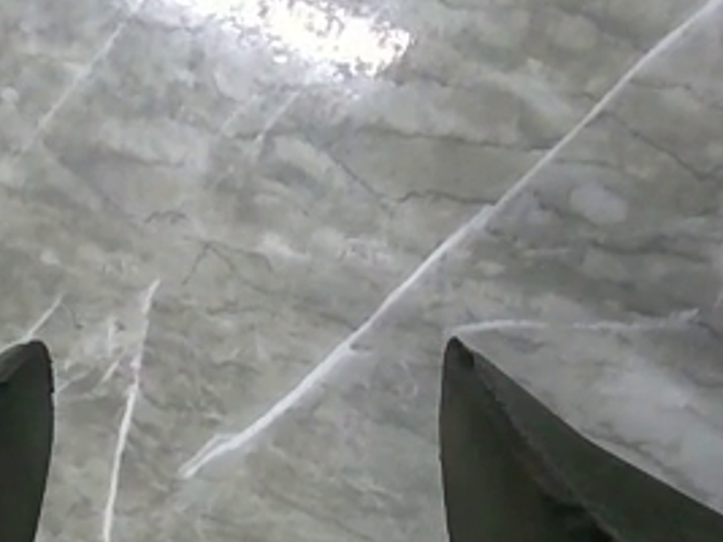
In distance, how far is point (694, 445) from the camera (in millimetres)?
205

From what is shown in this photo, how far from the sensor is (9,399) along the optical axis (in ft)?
0.41

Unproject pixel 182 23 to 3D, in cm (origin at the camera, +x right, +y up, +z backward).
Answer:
(-3.5, 4.8, -20.4)

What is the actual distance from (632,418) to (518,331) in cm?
2.7

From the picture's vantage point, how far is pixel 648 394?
0.20 meters

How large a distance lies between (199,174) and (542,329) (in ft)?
0.24

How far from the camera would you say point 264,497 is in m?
0.24

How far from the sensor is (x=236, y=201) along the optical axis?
0.21m

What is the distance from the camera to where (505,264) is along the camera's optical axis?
203mm

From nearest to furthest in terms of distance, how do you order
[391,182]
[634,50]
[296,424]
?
[634,50]
[391,182]
[296,424]

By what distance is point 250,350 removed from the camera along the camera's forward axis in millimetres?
228

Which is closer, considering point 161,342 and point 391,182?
point 391,182

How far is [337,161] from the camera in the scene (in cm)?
20.6

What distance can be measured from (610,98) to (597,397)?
2.28 inches

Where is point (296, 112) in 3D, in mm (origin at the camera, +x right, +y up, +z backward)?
(-13, 30, -204)

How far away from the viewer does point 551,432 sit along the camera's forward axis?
111 millimetres

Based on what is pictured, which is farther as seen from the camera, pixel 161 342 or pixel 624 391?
pixel 161 342

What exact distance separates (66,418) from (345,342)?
3.04 inches

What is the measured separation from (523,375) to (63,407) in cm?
11.1

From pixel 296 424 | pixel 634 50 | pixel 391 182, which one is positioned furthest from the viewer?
pixel 296 424

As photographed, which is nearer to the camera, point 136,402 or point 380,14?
point 380,14

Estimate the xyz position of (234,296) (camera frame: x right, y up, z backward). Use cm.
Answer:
(-2.7, -0.5, -22.4)

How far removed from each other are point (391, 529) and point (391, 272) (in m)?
0.06
